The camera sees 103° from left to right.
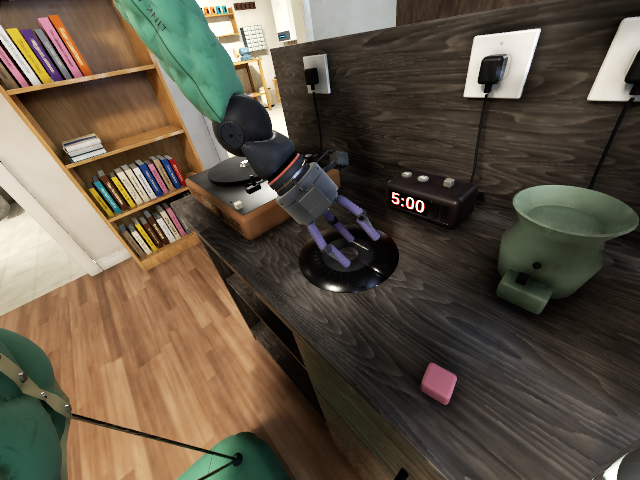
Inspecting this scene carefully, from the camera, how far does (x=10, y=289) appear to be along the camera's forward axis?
1.737m

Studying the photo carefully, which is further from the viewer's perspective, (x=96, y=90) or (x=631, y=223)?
(x=96, y=90)

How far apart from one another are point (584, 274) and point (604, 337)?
7.1 centimetres

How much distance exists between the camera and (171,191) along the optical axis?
1.628 meters

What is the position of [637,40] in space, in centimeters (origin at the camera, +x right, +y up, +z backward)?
(35.8, 22.5, -28.9)

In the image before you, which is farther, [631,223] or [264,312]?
[264,312]

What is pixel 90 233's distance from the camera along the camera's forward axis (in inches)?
64.21

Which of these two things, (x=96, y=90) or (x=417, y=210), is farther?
(x=96, y=90)

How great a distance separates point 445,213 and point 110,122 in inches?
73.62

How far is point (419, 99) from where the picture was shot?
50.8cm

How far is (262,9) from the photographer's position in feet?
16.308

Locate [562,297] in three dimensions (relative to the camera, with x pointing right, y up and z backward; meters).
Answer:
(0.310, -0.073, -0.328)

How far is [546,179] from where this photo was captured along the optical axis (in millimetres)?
422

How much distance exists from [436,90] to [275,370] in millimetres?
1063

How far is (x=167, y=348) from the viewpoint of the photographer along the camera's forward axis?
1197 millimetres

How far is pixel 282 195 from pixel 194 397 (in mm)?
1031

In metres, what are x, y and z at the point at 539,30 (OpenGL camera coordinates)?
(0.292, 0.278, -0.341)

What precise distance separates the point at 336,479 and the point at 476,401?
75.3cm

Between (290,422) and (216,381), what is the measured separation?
0.356 metres

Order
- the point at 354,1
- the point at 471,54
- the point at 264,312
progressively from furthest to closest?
the point at 354,1 > the point at 264,312 > the point at 471,54

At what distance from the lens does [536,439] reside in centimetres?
22.8

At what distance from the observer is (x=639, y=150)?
0.335 meters

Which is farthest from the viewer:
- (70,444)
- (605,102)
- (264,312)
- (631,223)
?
(70,444)
